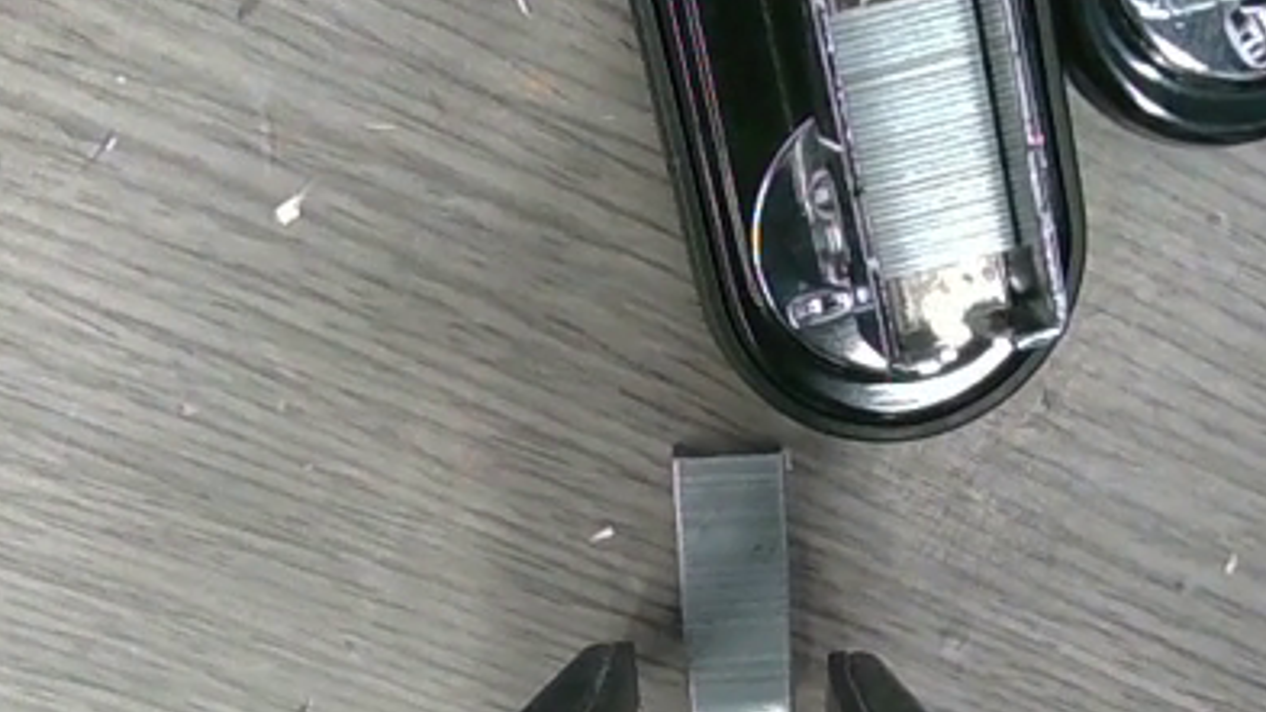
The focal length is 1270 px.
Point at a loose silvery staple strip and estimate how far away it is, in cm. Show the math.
Position in the image: (736, 591)
Opposite edges: (677, 587), (787, 585)
Apparent size = √((787 − 677)² + (587 − 585)²) = 110 px
Physical size ≈ 1.3 cm
Depth = focal length × physical size / apparent size = 1270 × 1.3 / 110 = 15.0 cm
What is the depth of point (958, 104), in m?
0.10
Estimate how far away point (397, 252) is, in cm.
13.7
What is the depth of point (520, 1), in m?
0.13
